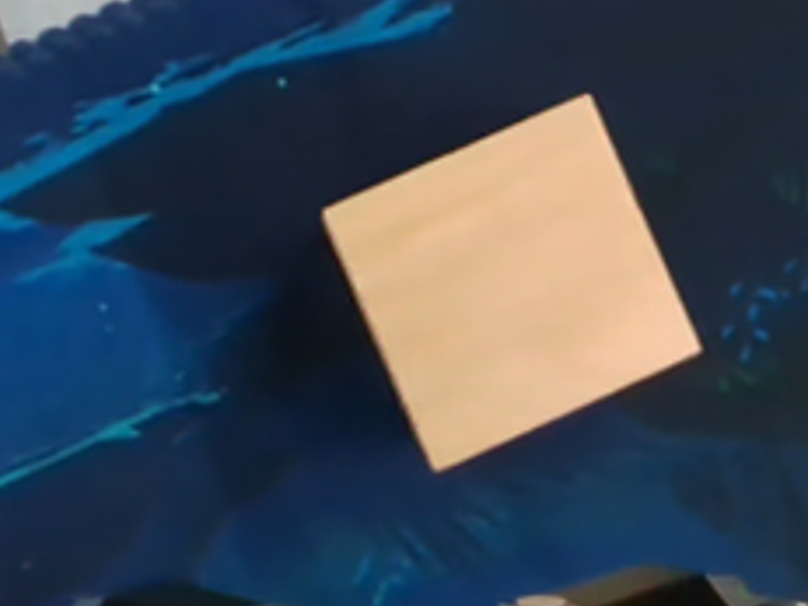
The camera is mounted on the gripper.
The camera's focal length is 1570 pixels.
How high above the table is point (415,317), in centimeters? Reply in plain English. Its height is 6 cm.
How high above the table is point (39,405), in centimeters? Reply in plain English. Its height is 0 cm.
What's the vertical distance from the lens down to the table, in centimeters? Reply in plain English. It's 38 cm up.
